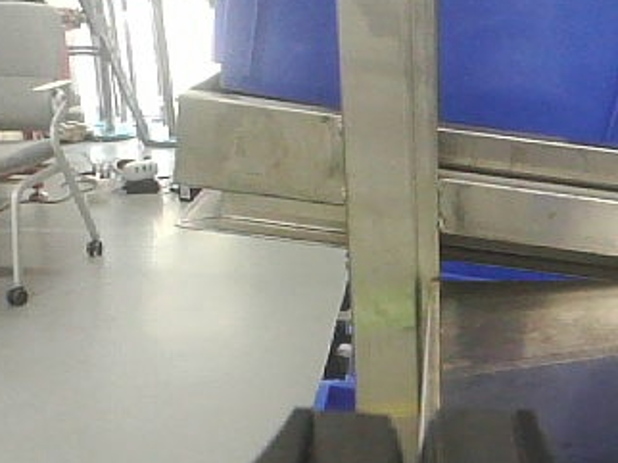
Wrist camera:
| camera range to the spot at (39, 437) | 76.9 inches. |
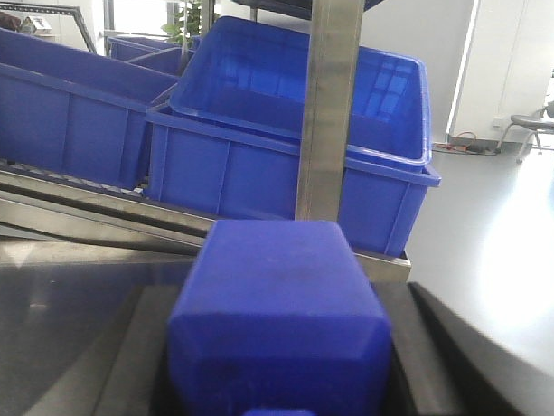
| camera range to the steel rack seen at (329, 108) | 23.7 inches. |
